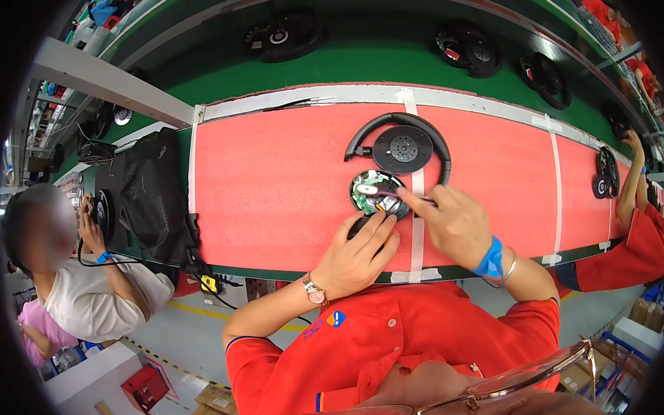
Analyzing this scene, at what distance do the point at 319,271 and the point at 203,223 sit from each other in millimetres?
241

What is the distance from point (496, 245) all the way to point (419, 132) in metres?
0.194

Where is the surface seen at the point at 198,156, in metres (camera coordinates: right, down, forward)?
(-0.258, -0.099, 0.372)

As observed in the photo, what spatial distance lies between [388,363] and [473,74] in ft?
1.604

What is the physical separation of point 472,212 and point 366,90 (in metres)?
0.259

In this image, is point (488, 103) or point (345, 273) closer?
point (345, 273)

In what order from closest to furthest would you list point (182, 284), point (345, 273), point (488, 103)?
point (345, 273) → point (488, 103) → point (182, 284)

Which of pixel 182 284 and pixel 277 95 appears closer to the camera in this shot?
pixel 277 95

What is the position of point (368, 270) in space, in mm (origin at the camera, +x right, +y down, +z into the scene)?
(46, 80, 275)

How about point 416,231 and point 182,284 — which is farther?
point 182,284

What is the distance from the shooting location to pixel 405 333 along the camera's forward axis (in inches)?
8.87

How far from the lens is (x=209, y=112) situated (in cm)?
38.0

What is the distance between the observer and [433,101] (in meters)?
0.329

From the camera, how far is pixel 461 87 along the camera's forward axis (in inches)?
12.91

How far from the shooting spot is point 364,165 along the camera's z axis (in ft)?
1.101

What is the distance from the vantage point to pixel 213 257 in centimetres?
37.1

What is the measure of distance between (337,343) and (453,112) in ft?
1.294

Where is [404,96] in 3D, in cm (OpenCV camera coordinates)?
(12.0, -18.8, 33.5)

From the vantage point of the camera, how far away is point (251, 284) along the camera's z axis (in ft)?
1.885

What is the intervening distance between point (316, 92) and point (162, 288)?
80.6 cm

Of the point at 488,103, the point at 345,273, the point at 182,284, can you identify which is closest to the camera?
the point at 345,273

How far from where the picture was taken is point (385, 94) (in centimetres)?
34.0

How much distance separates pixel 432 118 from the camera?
0.323 m
